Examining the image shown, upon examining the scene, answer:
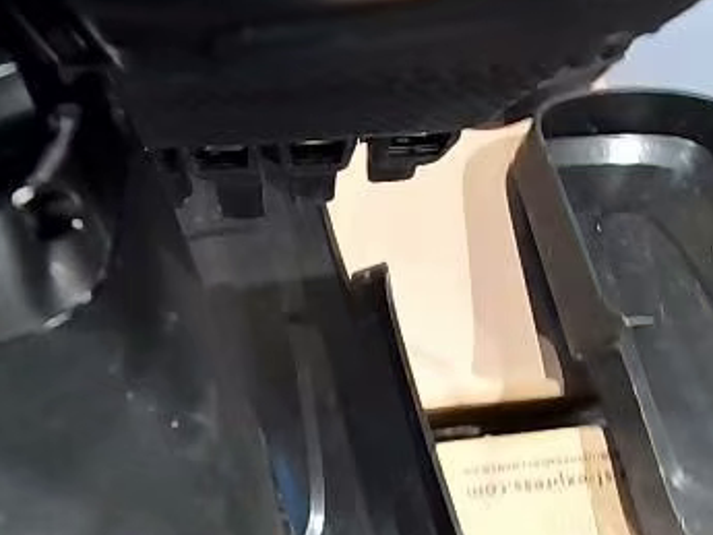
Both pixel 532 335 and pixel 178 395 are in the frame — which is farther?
pixel 532 335

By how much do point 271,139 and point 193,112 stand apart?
1.0cm

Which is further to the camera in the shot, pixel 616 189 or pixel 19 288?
pixel 616 189

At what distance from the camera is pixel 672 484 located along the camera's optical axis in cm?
28.9

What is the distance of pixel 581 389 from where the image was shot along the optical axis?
0.360 metres

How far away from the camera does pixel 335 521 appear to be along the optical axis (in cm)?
24.4

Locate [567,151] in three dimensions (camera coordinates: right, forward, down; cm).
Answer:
(11.6, 39.4, -6.3)

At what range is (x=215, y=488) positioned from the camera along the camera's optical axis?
6.4cm

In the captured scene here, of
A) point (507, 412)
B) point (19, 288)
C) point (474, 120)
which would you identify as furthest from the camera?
point (507, 412)

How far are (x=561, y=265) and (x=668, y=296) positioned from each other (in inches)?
3.11

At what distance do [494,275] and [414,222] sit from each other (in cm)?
5.6

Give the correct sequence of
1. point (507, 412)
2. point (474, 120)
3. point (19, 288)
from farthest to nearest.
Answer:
1. point (507, 412)
2. point (474, 120)
3. point (19, 288)

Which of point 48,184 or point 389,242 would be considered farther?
point 389,242

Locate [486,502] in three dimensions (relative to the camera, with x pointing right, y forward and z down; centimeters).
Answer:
(6.1, 29.6, 11.1)

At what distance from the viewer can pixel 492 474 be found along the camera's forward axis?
0.303 meters

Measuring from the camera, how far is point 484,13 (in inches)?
2.14

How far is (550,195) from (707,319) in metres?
0.113

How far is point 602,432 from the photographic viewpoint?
0.328 metres

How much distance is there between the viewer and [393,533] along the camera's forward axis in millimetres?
242

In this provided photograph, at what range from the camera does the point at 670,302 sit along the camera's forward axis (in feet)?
1.223

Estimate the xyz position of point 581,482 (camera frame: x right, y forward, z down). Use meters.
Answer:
(0.109, 0.314, 0.105)

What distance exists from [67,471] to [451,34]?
2.03 inches

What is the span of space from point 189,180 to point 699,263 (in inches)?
13.86
